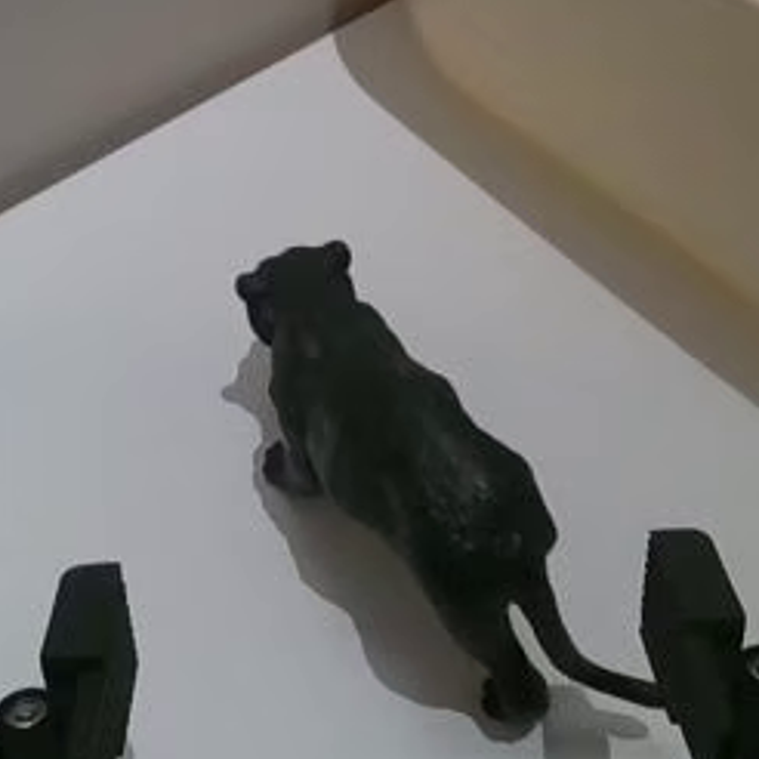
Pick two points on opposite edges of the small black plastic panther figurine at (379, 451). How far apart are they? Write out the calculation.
Actual size ≈ 9.1 cm
Endpoints: (234, 279), (574, 683)
Size in pixels = √((574 - 234)² + (683 - 279)²) = 528 px
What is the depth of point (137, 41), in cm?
28.6
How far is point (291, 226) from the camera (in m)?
0.280
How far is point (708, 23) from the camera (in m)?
0.210
